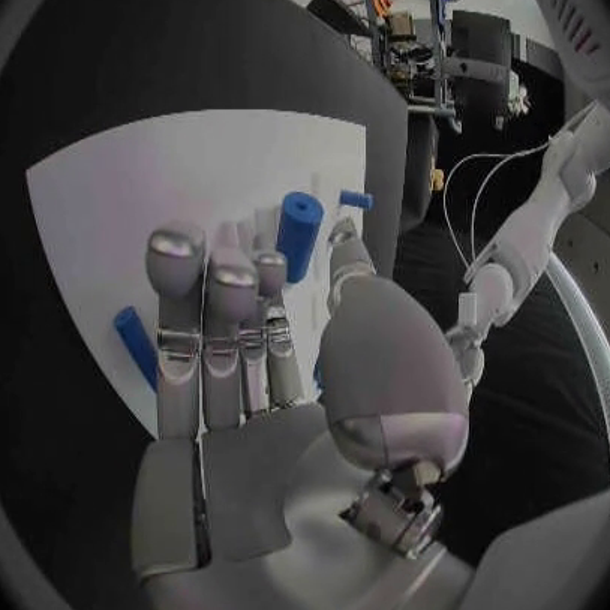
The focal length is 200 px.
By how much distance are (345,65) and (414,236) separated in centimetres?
238.6

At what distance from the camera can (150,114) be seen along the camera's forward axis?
0.072 m

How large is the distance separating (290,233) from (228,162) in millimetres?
63

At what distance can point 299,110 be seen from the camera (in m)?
0.157

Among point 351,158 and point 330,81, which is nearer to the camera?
point 330,81

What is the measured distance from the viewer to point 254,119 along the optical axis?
0.126 m

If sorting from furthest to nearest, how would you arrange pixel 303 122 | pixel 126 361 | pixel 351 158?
pixel 351 158
pixel 303 122
pixel 126 361

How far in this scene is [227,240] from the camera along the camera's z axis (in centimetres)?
14.3

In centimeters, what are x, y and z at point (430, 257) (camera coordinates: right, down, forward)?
(130.5, -38.0, 181.8)

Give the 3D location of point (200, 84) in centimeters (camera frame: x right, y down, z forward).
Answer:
(-6.7, -11.1, 8.6)

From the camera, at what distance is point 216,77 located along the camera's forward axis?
92 mm

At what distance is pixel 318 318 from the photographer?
29.2cm

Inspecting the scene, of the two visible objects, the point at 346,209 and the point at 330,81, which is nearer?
the point at 330,81

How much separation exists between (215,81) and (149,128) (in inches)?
2.06

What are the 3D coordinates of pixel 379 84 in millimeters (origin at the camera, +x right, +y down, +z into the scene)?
(148, -338, 279)

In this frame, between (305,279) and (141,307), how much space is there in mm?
175

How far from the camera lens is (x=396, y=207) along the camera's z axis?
0.553 meters

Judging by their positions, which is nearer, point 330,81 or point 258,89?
point 258,89

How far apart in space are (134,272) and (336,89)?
263 mm

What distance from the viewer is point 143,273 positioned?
0.100 metres

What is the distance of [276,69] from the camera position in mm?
123

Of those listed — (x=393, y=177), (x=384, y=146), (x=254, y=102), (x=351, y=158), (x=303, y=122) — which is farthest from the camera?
(x=393, y=177)

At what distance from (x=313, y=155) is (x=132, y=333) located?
0.677 ft
